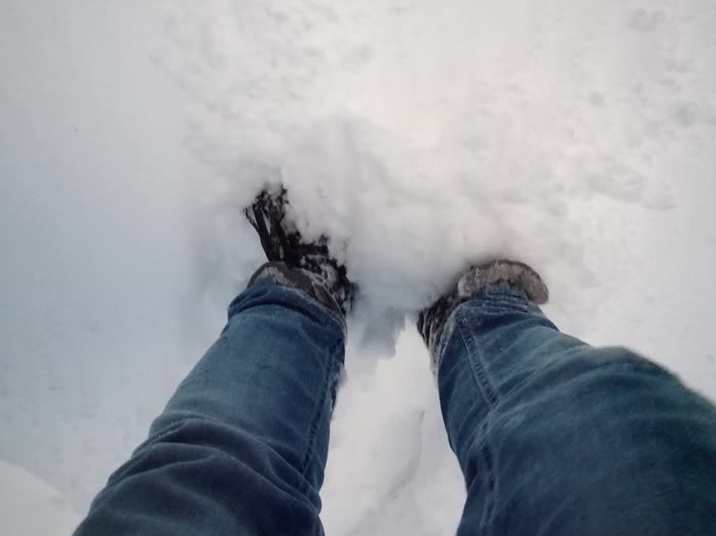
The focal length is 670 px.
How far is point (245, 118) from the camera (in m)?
0.786
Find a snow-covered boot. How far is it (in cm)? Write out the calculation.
Pixel: (297, 256)
Opposite edges: (253, 200), (347, 315)
Apparent span = sqrt((347 - 253)^2 + (315 - 200)^2) = 149 px
Real span ≈ 18.2 cm
Depth = focal length * real span / apparent span = 670 * 18.2 / 149 = 81.8 cm
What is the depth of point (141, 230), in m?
0.817
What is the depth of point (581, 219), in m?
0.835
